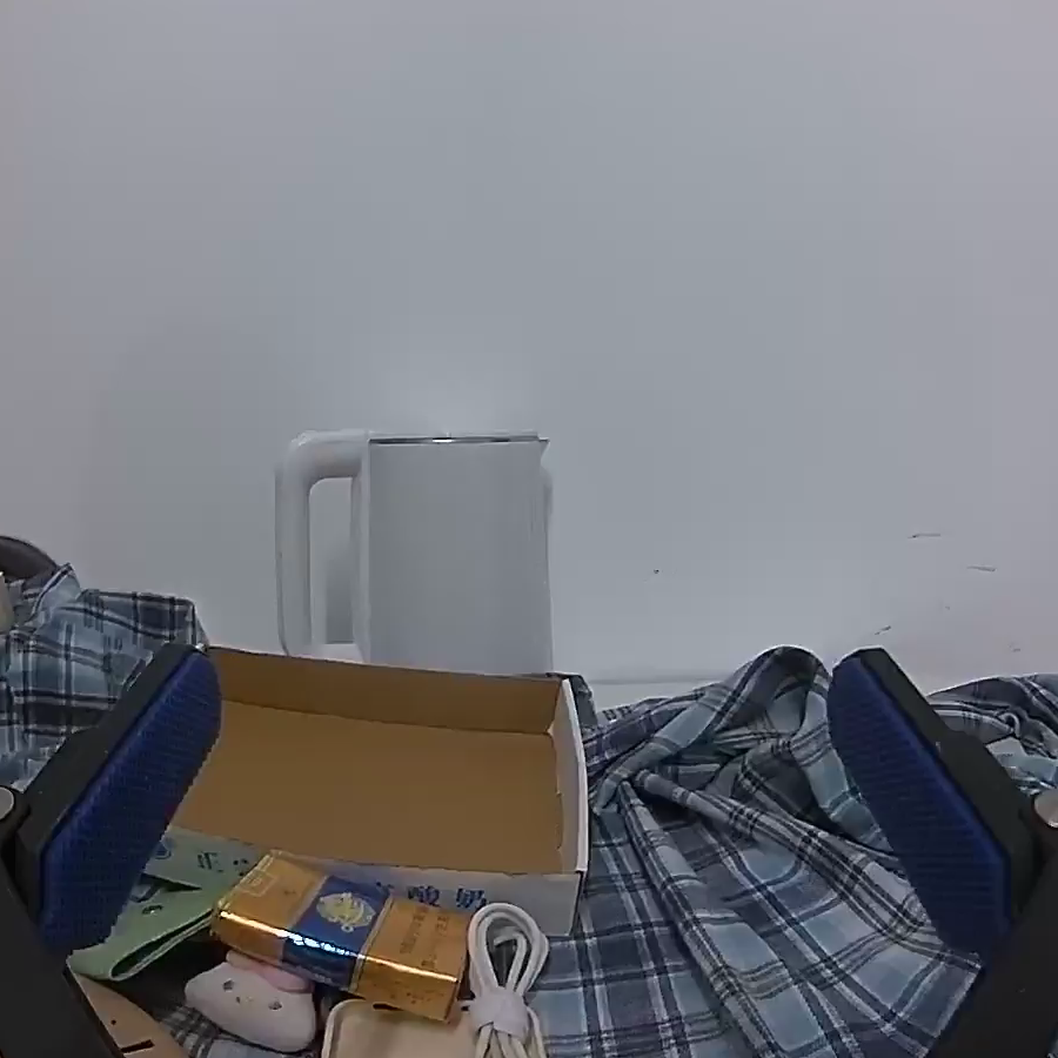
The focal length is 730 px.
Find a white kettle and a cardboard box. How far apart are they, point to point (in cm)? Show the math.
White kettle: pixel (447, 513), depth ≈ 46.2 cm
Cardboard box: pixel (427, 784), depth ≈ 36.4 cm
Gap in the image plane ≈ 14.2 cm
Depth gap = 46.2 - 36.4 = 9.8 cm
Straight-line distance = √(gap in the image plane² + depth gap²) = √(14.2² + 9.8²) = 17.3 cm
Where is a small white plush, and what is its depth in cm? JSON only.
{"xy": [258, 1002], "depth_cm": 17.5}
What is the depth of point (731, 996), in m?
0.185
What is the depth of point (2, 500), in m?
0.600
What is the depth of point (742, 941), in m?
0.217
